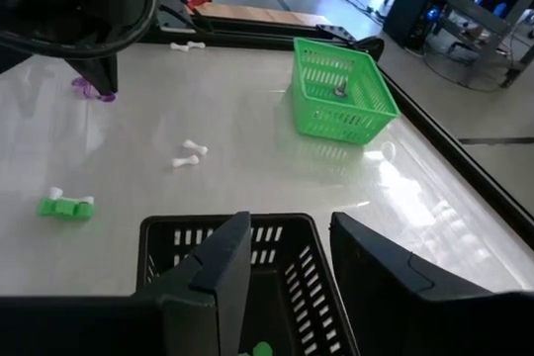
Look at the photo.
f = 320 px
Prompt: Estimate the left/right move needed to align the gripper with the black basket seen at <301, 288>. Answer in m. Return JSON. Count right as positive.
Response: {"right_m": 0.012}

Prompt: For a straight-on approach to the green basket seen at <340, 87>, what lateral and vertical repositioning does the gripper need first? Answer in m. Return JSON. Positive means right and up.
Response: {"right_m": 0.095, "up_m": 0.011}

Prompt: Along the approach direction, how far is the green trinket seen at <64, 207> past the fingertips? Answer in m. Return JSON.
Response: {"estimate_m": 0.112}

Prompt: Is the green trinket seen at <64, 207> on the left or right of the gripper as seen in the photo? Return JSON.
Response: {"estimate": "left"}

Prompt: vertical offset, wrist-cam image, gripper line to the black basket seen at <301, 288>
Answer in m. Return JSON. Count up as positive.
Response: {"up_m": -0.093}

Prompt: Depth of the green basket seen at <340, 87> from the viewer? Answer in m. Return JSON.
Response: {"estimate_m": 0.464}

